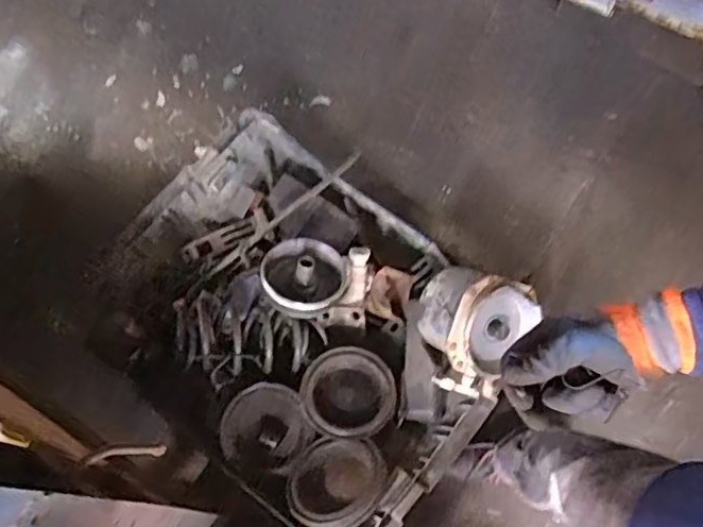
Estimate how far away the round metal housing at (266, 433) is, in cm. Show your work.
Opposite edges: (217, 429), (314, 429)
Real span ≈ 20.6 cm
Span in pixels = 314 − 217 = 97 px
Focal length ≈ 610 px
Distance = focal length × real span / span in pixels = 610 × 20.6 / 97 = 129.5 cm
